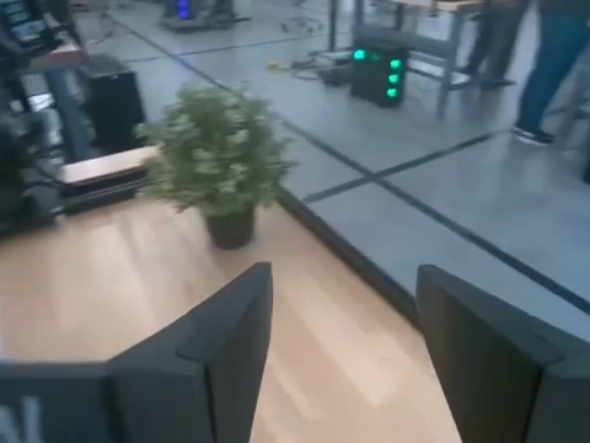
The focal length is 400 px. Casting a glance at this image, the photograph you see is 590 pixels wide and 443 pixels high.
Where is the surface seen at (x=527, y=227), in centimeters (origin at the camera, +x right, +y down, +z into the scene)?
(117.4, 2.8, 195.4)

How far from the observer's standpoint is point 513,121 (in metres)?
3.078

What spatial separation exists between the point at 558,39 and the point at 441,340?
115.46 inches

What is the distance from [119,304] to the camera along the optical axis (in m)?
0.484

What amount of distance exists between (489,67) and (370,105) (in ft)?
3.281

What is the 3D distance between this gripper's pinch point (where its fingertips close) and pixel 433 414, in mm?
314

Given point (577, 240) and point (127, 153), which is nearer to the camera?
point (127, 153)

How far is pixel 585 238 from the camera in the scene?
186.5 cm

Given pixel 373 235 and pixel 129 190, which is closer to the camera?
pixel 129 190

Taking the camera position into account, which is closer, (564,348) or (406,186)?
(564,348)

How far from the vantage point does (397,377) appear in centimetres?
39.0

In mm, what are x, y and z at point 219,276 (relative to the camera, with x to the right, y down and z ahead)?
(-97, 71, 520)

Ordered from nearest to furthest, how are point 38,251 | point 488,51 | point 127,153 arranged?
1. point 38,251
2. point 127,153
3. point 488,51

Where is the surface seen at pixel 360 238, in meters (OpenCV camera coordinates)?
(0.317, 0.079, 1.906)

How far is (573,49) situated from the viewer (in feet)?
7.587

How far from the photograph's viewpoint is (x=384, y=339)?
1.407 ft

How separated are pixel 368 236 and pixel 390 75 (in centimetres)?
177.4

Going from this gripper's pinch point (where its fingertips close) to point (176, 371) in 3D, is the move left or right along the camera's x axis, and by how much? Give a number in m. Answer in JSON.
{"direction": "left", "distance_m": 0.031}

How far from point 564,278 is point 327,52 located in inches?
127.11

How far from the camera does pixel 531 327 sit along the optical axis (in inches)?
2.74

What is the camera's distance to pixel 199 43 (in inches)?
187.71

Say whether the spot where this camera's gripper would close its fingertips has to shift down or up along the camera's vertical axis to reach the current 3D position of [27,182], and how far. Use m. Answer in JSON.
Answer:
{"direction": "up", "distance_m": 0.076}

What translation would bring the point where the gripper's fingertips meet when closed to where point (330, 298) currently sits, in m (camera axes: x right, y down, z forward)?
(0.028, 0.075, 0.374)

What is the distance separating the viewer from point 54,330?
45.4 cm

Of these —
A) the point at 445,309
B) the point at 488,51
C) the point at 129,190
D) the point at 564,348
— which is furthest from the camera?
the point at 488,51

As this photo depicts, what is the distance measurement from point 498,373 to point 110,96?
2573 mm

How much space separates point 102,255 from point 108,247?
1.6cm
